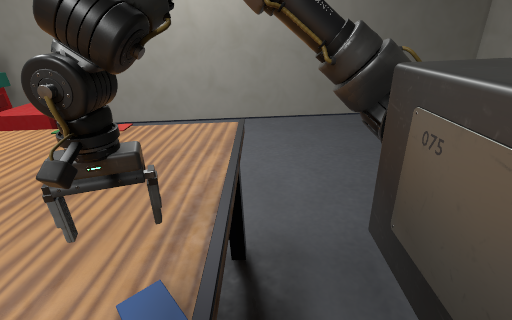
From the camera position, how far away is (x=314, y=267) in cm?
159.6

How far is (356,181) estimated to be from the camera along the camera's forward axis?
8.146ft

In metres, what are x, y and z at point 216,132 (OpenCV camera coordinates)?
(-0.190, -0.132, 1.291)

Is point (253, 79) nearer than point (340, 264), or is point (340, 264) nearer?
point (340, 264)

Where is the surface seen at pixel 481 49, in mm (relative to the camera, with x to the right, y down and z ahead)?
(3412, -1672, 4067)

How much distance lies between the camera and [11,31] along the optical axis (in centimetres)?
408.6

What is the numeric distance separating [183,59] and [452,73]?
175.47 inches

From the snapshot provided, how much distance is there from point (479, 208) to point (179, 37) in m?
4.530

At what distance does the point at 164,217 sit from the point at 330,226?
1490 millimetres

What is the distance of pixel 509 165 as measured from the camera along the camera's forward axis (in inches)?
7.26

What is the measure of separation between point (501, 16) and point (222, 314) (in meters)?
5.085

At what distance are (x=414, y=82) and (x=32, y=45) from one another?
5573 millimetres

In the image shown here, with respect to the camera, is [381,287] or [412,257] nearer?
[412,257]

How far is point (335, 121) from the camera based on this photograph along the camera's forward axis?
13.672 feet

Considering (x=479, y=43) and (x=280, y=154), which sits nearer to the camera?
(x=280, y=154)

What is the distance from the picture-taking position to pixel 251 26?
13.196ft

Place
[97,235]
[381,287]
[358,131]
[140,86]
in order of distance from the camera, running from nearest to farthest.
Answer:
[97,235] < [381,287] < [358,131] < [140,86]

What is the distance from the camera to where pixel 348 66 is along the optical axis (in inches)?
15.76

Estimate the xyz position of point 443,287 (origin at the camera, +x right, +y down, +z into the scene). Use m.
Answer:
(0.180, 0.123, 0.258)

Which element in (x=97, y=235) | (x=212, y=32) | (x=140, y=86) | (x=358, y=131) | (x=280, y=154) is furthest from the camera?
(x=140, y=86)

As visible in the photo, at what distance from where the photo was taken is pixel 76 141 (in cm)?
31.4

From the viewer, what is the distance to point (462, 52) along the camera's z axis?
13.590ft

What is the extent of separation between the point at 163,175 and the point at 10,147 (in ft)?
2.880
